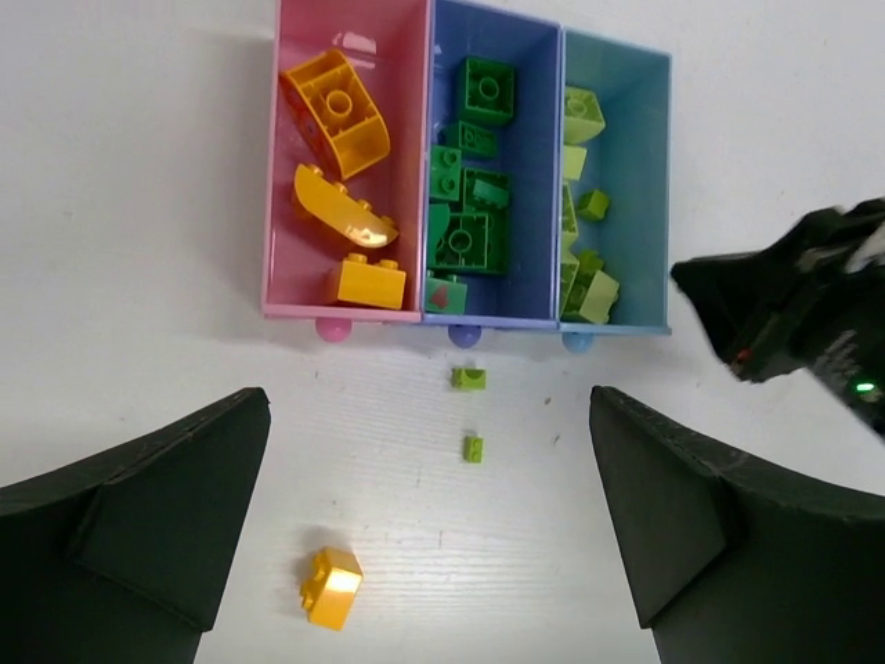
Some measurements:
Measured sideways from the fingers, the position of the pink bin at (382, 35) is 0.029 m left.
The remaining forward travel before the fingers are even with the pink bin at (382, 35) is 0.241 m.
